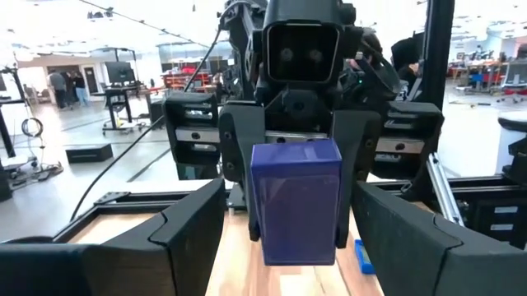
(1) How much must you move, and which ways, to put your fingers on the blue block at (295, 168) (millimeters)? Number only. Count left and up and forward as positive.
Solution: (-1, 15, -6)
